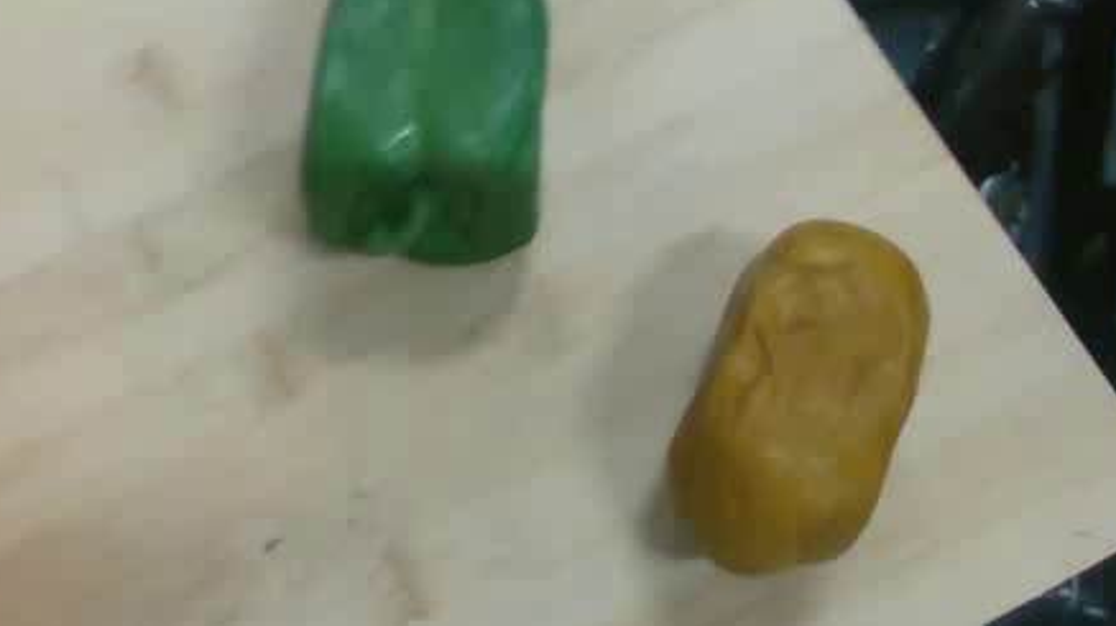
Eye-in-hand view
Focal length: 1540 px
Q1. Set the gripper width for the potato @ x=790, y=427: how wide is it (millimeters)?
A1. 46 mm

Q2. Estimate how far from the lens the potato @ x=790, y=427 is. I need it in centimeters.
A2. 36.6 cm

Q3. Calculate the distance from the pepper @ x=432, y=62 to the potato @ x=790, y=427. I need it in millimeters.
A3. 126 mm

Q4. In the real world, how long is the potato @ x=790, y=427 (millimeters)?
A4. 90 mm

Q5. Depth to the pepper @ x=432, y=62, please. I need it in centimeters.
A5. 38.6 cm

